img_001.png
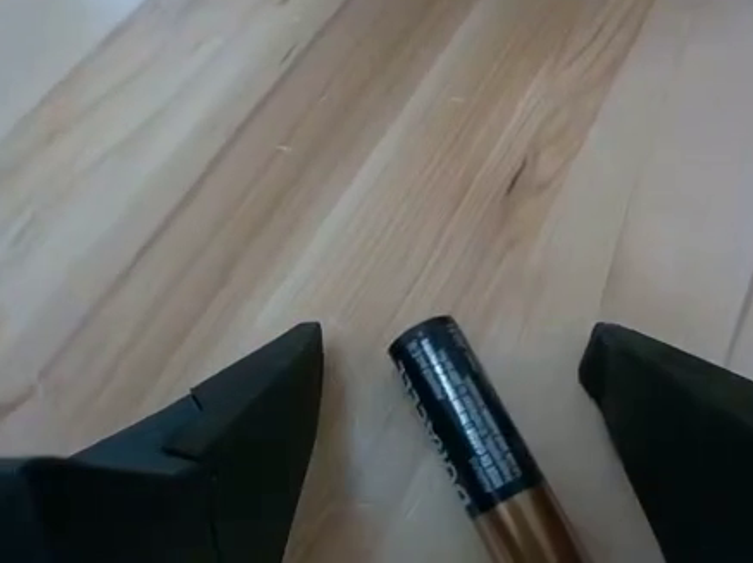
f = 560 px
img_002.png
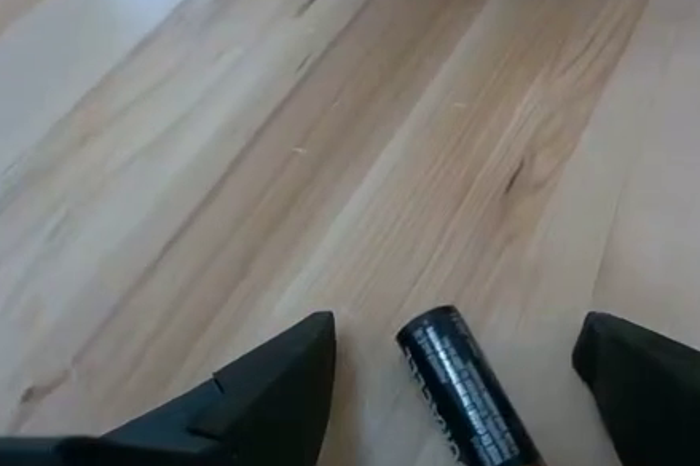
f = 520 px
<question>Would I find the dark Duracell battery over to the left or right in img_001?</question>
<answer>right</answer>
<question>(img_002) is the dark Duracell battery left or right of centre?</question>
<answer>right</answer>
